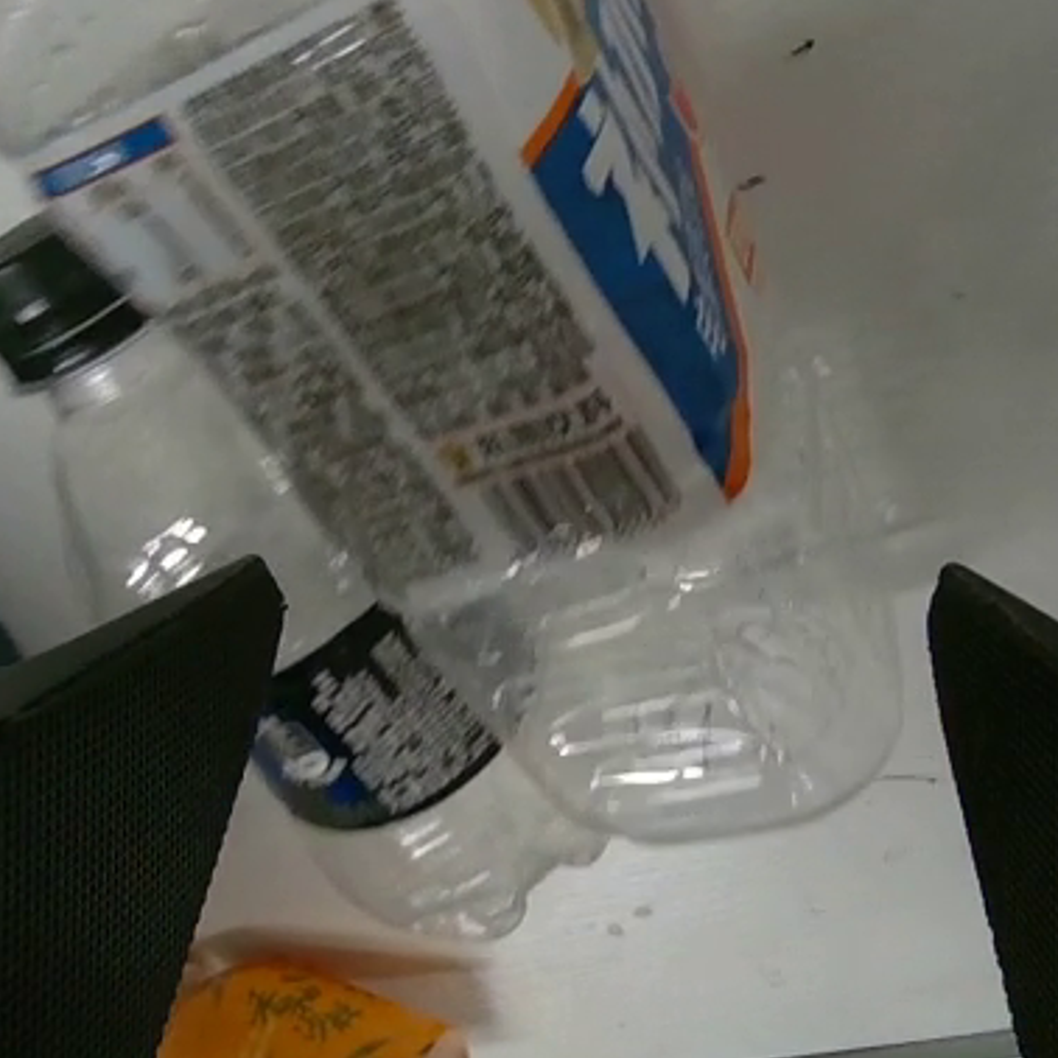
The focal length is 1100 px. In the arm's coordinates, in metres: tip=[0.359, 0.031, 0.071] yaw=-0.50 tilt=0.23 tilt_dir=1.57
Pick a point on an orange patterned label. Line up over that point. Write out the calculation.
Orange patterned label: pixel (270, 1037)
Going straight down, the gripper lands at: (651, 344)
Error right in the picture ≈ -0.113 m
Error up in the picture ≈ -0.245 m
Picture right, in the arm's axes = (cos(yaw), sin(yaw)) = (cos(-0.50), sin(-0.50)) = (0.878, -0.479)
Picture up, in the arm's axes = (-sin(yaw), cos(yaw)) = (0.479, 0.878)
Move = error right × picture right + error up × picture up = -0.113 × (0.878, -0.479) + (-0.245) × (0.479, 0.878) = (-0.217, -0.161) m
New position = tip + move = (0.359, 0.031) + (-0.217, -0.161) = (0.142, -0.130) m
Distance to move = √((-0.217)² + (-0.161)²) = 0.270 m
Already lined up (within 0.02 m)? 0.270 ≥ 0.02, so no
